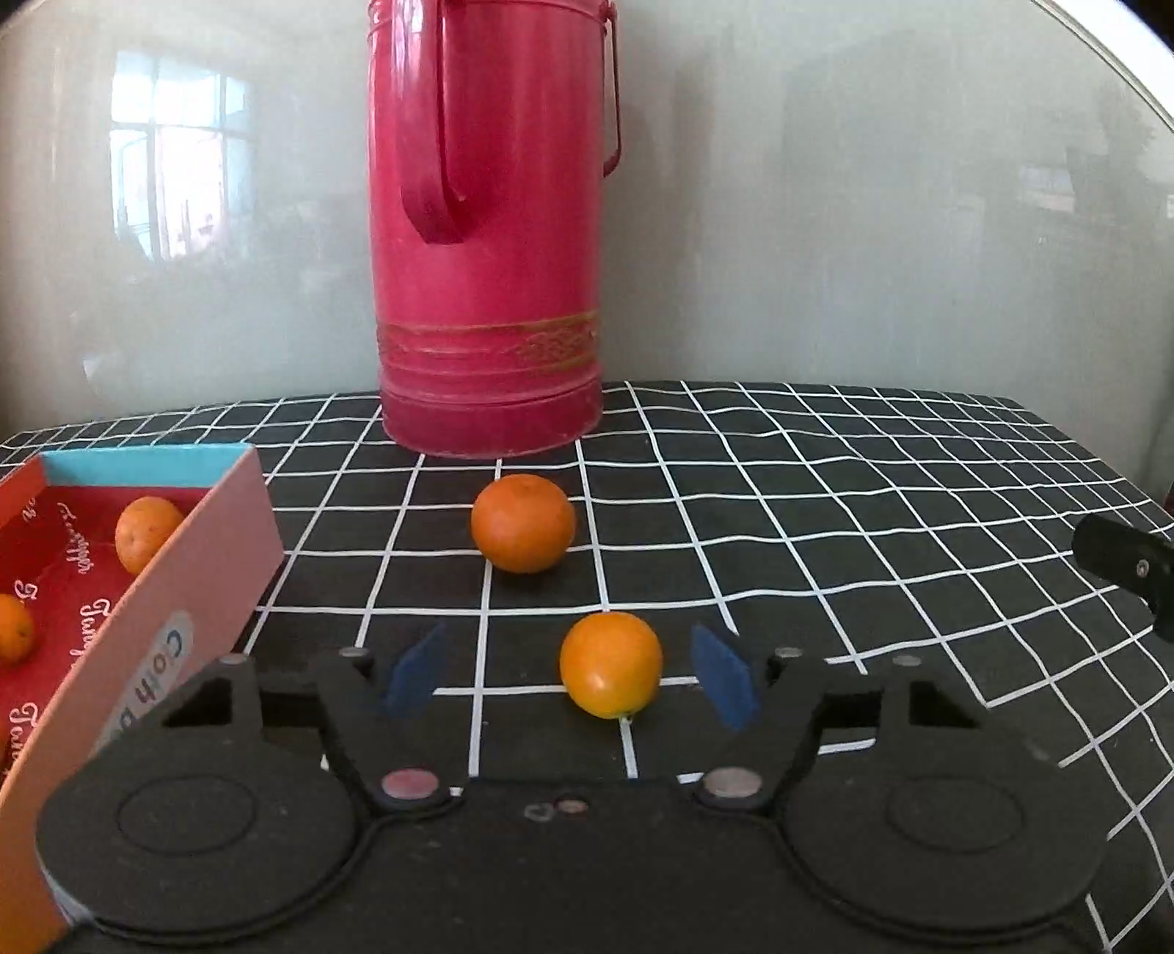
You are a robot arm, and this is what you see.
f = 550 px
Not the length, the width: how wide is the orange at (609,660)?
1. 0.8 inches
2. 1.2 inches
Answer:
2.
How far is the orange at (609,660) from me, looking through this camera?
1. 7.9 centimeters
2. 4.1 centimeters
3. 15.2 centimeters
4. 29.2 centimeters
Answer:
3.
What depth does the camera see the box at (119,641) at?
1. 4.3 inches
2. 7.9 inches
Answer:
1.
